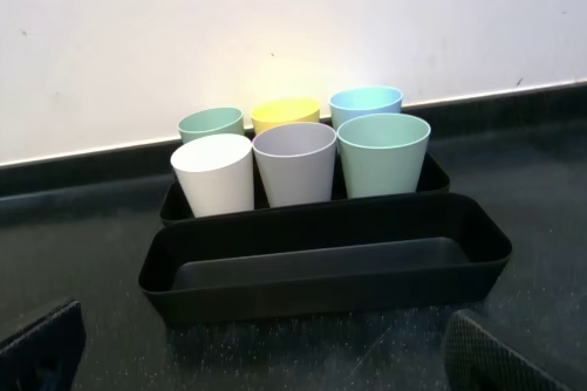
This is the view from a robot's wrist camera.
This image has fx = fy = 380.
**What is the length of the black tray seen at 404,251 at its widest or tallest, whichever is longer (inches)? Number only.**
10.5

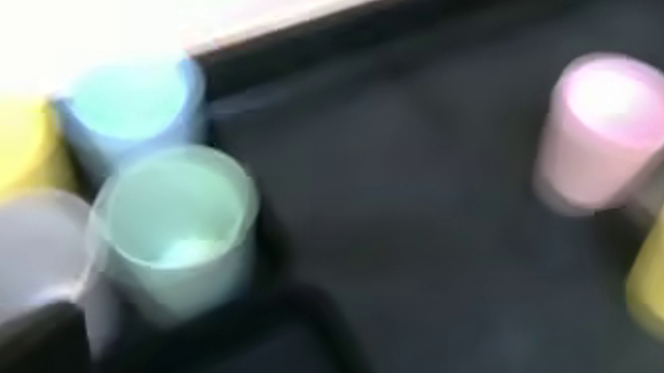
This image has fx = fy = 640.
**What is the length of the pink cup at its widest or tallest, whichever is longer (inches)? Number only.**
4.3

